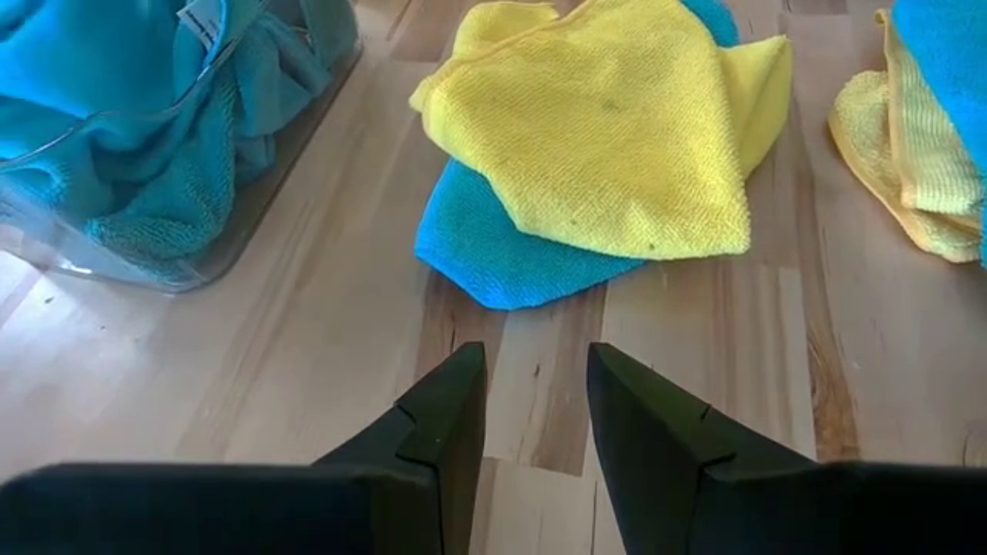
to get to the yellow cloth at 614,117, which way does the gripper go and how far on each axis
4.6 centimetres right; 4.8 centimetres up; 15.7 centimetres forward
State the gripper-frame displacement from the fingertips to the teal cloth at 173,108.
16.1 centimetres left; 5.3 centimetres up; 14.6 centimetres forward
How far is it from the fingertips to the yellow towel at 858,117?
25.6 centimetres
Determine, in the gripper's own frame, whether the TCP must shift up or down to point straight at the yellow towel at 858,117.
up
